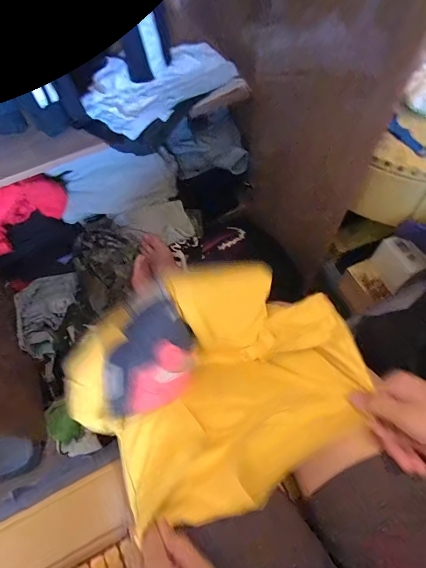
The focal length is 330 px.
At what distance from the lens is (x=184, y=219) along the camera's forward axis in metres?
0.983

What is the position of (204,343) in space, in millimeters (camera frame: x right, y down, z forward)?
(-12, 84, 469)

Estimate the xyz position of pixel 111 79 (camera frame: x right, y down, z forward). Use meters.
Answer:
(-0.252, -0.507, 0.826)

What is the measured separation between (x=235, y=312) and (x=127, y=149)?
0.547m

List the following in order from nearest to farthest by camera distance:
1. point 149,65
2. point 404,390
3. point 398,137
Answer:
point 404,390
point 398,137
point 149,65

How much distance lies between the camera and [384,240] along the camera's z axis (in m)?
0.733

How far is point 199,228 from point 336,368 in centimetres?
78.6

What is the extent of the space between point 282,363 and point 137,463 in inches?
8.28

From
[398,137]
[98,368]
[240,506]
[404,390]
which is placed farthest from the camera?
[398,137]

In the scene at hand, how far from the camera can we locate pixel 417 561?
1.053 ft

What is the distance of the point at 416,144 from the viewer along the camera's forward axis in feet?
1.919

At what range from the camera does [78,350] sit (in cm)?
43.5

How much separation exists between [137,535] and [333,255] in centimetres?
76.3

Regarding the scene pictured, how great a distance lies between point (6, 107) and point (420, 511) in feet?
2.945

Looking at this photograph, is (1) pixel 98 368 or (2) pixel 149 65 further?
(2) pixel 149 65

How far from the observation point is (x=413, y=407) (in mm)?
333

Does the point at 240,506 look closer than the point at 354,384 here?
Yes

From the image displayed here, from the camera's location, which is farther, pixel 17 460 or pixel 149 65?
pixel 17 460

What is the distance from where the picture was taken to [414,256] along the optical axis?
2.278ft

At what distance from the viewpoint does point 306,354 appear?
42.9cm

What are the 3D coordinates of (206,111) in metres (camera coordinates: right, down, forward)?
(-0.018, -0.458, 0.883)

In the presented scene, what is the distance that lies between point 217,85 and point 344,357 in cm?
74.6

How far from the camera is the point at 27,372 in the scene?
0.963 m
